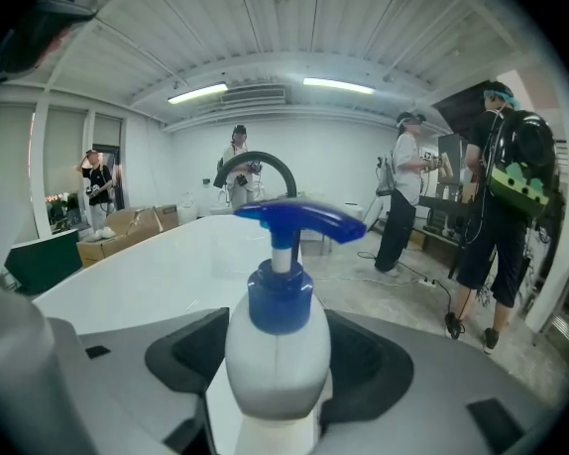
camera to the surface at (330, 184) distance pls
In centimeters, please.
The surface at (330, 184) lies at roughly 334 cm from the camera.
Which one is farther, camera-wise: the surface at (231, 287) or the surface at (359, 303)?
Given the surface at (231, 287) and the surface at (359, 303), the farther one from the lens is the surface at (359, 303).
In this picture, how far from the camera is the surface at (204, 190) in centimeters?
The distance from the camera to the surface at (204, 190) comes out to 351 cm.
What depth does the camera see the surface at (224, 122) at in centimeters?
The photo places the surface at (224, 122) at a depth of 303 cm.
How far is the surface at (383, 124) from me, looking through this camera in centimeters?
Relative to the camera, the surface at (383, 124) sits at a depth of 281 cm.
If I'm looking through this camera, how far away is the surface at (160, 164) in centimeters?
The surface at (160, 164) lies at roughly 290 cm from the camera.
